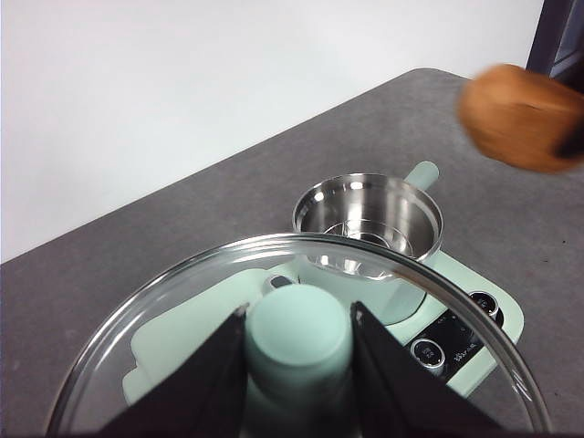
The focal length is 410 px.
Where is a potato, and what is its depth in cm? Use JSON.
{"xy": [520, 118], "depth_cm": 22.2}
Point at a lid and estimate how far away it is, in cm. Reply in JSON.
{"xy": [182, 292], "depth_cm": 17.5}
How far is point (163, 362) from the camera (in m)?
0.154
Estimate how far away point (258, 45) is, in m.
0.731
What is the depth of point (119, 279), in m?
0.585
